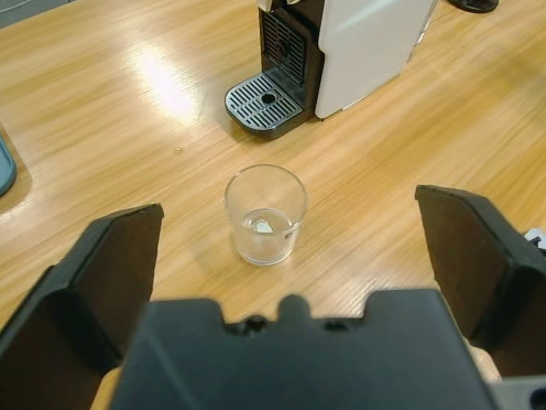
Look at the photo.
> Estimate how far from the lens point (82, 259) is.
About 8.0 centimeters
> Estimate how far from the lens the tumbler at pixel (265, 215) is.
About 36.1 centimeters
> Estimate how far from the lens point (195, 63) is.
About 48.4 centimeters
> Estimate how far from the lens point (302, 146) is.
About 42.1 centimeters
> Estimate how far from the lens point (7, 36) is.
About 49.0 centimeters
